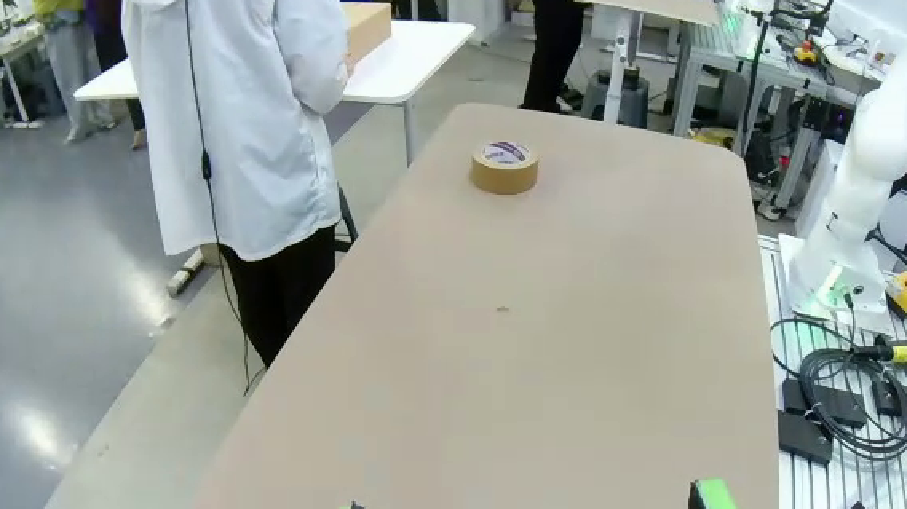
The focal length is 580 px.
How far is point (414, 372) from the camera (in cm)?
65.9
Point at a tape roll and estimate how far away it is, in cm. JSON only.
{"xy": [503, 166], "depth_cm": 88.4}
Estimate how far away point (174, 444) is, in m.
1.57
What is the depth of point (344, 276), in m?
0.77
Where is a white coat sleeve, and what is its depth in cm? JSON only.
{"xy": [308, 23], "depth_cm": 80.7}
